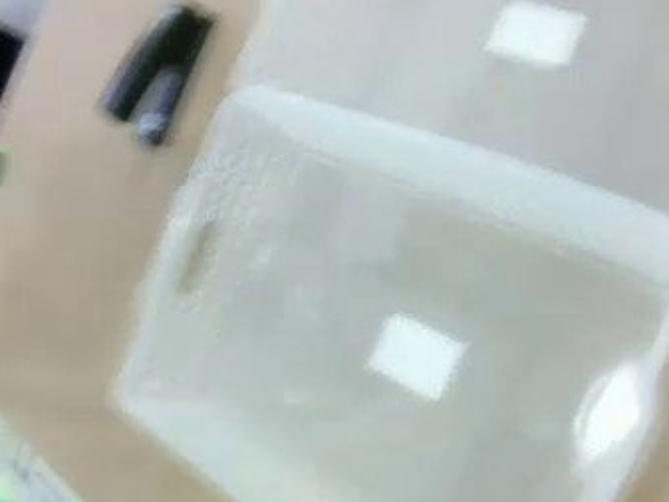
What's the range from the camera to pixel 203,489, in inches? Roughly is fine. 19
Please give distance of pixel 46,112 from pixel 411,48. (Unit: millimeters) 410
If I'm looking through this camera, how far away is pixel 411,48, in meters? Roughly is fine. 0.46
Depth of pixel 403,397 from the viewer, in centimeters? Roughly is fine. 41
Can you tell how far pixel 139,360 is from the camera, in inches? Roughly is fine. 17
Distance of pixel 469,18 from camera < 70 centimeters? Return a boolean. True
